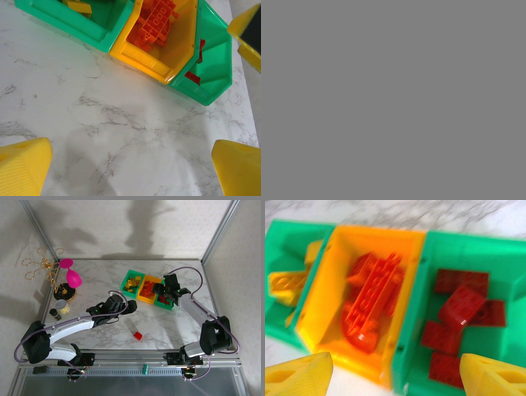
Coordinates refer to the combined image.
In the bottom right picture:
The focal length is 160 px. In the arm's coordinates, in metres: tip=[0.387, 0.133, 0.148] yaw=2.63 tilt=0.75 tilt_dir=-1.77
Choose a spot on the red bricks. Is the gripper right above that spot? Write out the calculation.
Red bricks: pixel (460, 310)
Going straight down, the gripper lands at: (423, 352)
Offset right in the picture ≈ 0.047 m
Offset up in the picture ≈ 0.046 m
Picture right, in the arm's axes = (cos(yaw), sin(yaw)) = (cos(2.63), sin(2.63)) = (-0.872, 0.490)
Picture up, in the arm's axes = (-sin(yaw), cos(yaw)) = (-0.490, -0.872)
Move = offset right × picture right + offset up × picture up = 0.047 × (-0.872, 0.490) + 0.046 × (-0.490, -0.872) = (-0.064, -0.017) m
Goal = tip + move = (0.387, 0.133) + (-0.064, -0.017) = (0.323, 0.116) m
Length of the move = √((-0.064)² + (-0.017)²) = 0.066 m
Lined up (within 0.02 m)? 0.066 ≥ 0.02, so no
